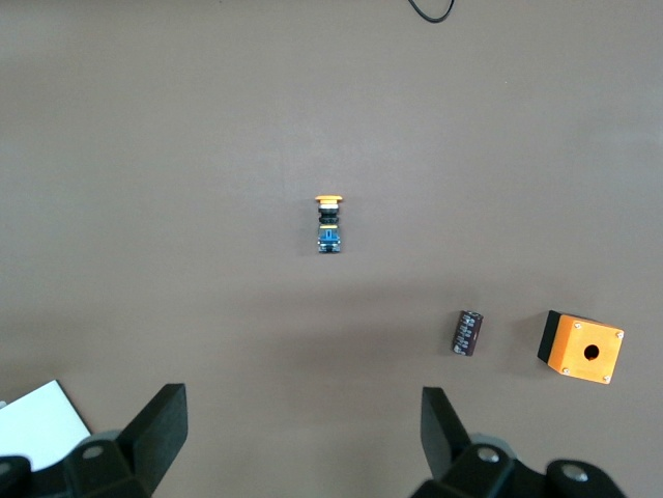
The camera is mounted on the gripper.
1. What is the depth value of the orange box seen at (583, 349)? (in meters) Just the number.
0.544
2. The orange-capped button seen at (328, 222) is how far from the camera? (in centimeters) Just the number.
56.5
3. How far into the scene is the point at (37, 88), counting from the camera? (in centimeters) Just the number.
57.9
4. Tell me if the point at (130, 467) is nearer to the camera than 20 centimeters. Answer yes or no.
Yes.
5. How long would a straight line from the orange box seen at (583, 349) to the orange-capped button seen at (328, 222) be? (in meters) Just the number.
0.390
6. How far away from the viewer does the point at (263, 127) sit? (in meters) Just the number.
0.582
